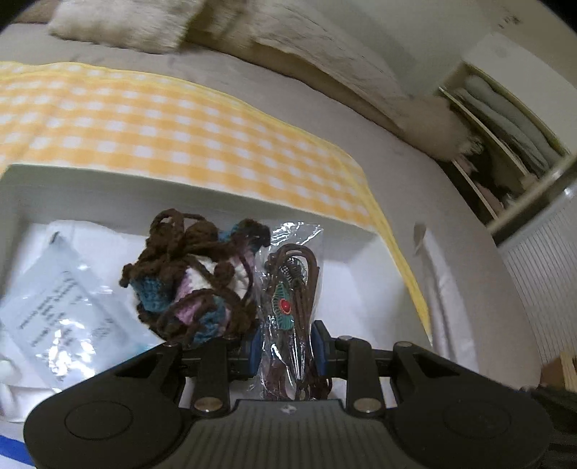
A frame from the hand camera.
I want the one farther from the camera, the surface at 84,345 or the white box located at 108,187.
white box located at 108,187
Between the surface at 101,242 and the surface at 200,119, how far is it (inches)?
9
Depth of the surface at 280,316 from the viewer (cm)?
15
